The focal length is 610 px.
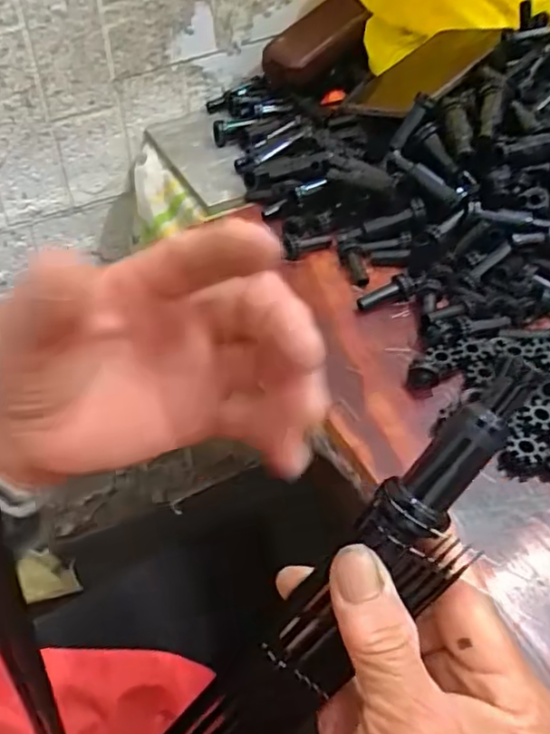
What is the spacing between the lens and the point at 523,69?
1.813ft

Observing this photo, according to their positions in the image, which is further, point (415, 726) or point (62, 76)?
point (62, 76)

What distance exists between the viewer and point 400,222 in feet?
1.577

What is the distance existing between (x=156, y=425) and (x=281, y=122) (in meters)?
0.486

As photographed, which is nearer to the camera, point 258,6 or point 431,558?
point 431,558

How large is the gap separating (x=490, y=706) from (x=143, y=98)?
653 millimetres

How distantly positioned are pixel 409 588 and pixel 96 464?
128 mm

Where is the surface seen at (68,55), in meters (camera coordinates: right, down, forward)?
(-0.211, -0.314, 0.601)

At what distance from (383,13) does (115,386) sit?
55.7cm

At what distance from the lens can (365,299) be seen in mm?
440

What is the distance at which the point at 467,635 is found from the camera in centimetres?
21.6

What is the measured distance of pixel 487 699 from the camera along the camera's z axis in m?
0.209

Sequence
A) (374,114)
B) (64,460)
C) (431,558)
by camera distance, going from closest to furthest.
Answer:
(431,558) < (64,460) < (374,114)

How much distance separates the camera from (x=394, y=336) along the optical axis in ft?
1.409

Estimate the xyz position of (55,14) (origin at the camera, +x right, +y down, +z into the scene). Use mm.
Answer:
(-215, -343, 577)

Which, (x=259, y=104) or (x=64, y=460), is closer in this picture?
(x=64, y=460)

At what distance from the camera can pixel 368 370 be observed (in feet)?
1.328

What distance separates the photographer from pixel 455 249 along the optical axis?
1.510ft

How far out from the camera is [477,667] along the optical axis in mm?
214

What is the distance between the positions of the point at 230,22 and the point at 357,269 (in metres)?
0.367

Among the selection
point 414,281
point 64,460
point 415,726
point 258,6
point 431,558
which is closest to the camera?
point 415,726

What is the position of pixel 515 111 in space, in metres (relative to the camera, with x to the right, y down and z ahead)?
(0.180, -0.196, 0.506)

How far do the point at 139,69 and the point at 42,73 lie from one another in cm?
10.4
